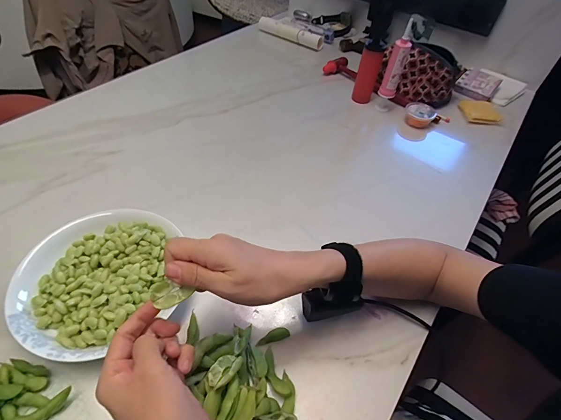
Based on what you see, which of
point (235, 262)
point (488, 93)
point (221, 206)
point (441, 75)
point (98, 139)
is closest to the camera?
point (235, 262)

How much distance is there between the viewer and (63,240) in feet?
1.42

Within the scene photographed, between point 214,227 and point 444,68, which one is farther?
point 444,68

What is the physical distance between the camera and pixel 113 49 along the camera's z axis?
1302mm

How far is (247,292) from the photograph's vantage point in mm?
282

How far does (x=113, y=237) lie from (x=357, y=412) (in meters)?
0.36

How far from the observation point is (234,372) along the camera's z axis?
0.33 m

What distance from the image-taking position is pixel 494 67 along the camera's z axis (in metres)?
0.94

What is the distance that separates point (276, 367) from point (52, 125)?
0.61m

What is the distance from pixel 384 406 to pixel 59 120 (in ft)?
2.37

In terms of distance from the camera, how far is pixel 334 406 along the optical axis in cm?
35.3

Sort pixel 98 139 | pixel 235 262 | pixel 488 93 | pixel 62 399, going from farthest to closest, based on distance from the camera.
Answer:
pixel 488 93, pixel 98 139, pixel 62 399, pixel 235 262

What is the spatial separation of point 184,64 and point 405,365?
731 mm

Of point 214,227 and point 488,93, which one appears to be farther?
point 488,93

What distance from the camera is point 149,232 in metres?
0.44

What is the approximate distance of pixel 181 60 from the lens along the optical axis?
0.77 m

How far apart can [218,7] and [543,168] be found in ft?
4.58

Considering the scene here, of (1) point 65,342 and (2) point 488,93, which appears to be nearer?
(1) point 65,342

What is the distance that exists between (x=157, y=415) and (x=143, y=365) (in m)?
0.04

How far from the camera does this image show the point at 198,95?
2.372 ft

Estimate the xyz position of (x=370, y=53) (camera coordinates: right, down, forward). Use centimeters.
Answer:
(19.0, -33.3, 70.3)

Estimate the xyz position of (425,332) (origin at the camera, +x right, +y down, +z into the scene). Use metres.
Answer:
(0.182, 0.154, 0.416)

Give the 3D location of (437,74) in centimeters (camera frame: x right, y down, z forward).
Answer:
(35.5, -30.7, 74.8)
